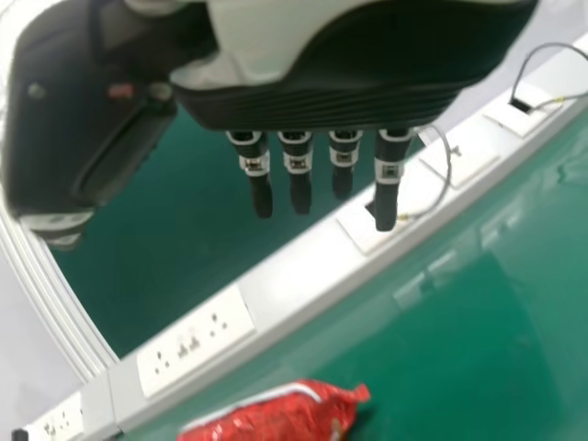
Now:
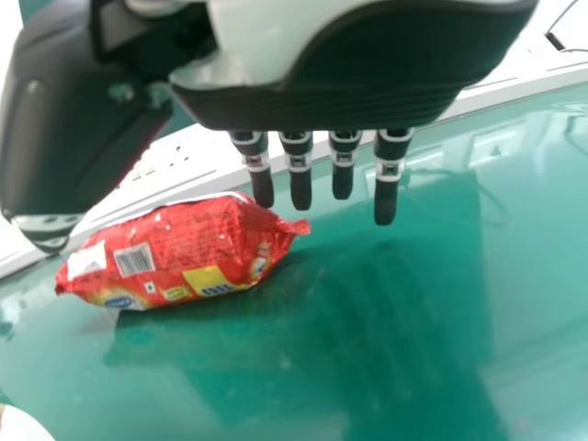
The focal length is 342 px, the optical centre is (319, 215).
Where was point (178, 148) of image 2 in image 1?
[213, 318]
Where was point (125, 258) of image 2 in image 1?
out of view
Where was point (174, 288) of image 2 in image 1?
out of view
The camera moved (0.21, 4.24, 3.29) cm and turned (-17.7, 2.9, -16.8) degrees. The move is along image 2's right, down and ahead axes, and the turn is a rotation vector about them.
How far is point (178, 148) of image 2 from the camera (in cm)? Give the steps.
In image 1: (213, 318)
Lens distortion: too large to triangulate
Estimated depth: about 45.2 cm
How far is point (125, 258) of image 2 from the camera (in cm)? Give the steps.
In image 1: out of view, so can't triangulate
Estimated depth: about 16.4 cm
